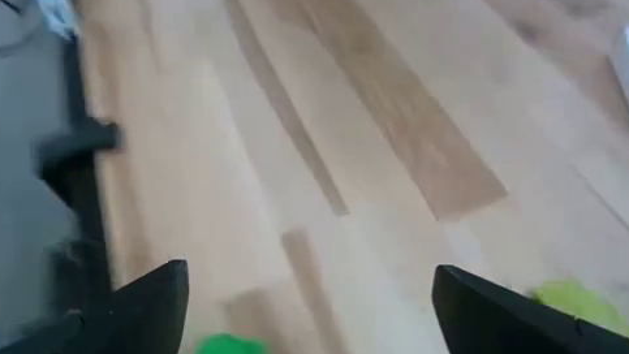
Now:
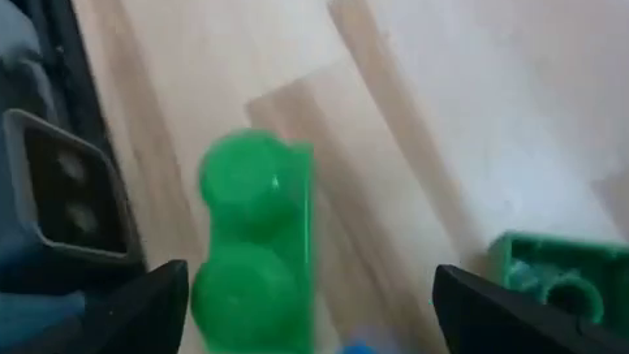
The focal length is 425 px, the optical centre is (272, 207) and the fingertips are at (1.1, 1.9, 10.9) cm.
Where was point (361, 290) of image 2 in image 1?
out of view
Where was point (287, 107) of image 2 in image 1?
[249, 309]
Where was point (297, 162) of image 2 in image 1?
out of view
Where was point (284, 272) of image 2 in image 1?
out of view
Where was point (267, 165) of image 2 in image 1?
out of view
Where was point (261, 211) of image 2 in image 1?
out of view
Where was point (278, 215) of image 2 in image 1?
out of view
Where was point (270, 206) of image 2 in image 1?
out of view
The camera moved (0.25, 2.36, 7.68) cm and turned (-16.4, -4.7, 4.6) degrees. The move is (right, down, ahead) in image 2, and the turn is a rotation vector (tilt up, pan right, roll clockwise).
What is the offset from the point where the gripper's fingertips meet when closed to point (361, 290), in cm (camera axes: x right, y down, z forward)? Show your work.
Match in image 1: out of view, so can't triangulate
Estimated depth ≈ 13.1 cm
Right of the camera = (x − centre x) × depth ÷ focal length = (361 − 272) × 13.1 ÷ 425 = 2.7 cm
Down from the camera = (y − centre y) × depth ÷ focal length = (290 − 207) × 13.1 ÷ 425 = 2.6 cm
From the fingertips = (right, down, depth) − fingertips = (2.7, 2.6, 13.1) − (1.1, 1.9, 10.9) = (1.6, 0.7, 2.2) cm
Is that point where the fingertips would close? no
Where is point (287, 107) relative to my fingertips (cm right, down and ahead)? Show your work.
Match in image 1: (249, 309)
Lens distortion: small
Without the rotation = (249, 309) rotated by (16.4, 4.7, -4.6) degrees = (287, 186)
Disparity in y = 186 − 107 = 79 px
Pixels from centre = 186 − 207 = -21 px
Depth = (focal length × move down − pixels from centre × move ahead) ÷ disparity = (425 × 2.36 − (-21) × 7.68) ÷ 79 = (1003 − (-161.28)) ÷ 79 = 1164.28 ÷ 79 = 14.7 cm
Right of the camera = (x − centre x) × depth ÷ focal length = (287 − 272) × 14.7 ÷ 425 = 0.5 cm
Down from the camera = (y − centre y) × depth ÷ focal length = (107 − 207) × 14.7 ÷ 425 = -3.5 cm
From the fingertips = (right, down, depth) − fingertips = (0.5, -3.5, 14.7) − (1.1, 1.9, 10.9) = (-0.6, -5.4, 3.8) cm
Is that point where the fingertips would close? no
